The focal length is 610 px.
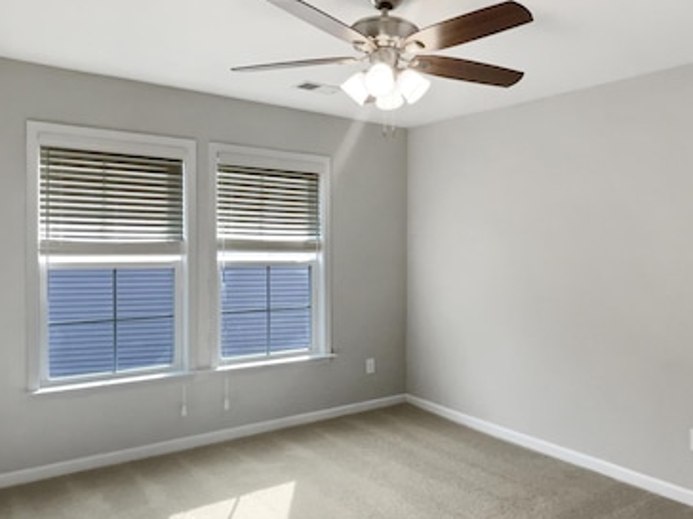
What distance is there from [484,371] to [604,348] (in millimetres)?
1025

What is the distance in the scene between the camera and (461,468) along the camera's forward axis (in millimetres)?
3727

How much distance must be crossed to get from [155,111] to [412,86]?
2056 mm

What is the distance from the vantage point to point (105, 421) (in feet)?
12.4

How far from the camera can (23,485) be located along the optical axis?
345 cm

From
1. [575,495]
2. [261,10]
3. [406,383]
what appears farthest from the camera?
[406,383]

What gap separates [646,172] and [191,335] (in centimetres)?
299

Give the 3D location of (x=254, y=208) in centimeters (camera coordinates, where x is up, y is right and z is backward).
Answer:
(35, -65, -447)

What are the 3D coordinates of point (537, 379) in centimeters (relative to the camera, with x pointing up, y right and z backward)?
(-83, 131, -411)

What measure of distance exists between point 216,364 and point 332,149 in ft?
6.10

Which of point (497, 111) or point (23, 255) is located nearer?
point (23, 255)

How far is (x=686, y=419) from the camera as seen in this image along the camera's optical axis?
327 centimetres

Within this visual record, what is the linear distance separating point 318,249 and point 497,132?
156cm

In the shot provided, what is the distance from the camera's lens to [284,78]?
3.86 m

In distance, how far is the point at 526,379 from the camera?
419cm

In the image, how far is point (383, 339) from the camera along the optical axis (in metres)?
5.09

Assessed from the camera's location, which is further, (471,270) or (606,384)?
(471,270)

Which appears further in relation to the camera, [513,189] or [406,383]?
[406,383]

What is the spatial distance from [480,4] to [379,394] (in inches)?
128

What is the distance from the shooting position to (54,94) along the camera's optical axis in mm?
3687

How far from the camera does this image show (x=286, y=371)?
455 cm

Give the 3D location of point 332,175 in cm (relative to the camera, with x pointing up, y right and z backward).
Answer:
(63, -11, -484)

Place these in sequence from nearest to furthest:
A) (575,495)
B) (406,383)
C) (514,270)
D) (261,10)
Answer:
1. (261,10)
2. (575,495)
3. (514,270)
4. (406,383)
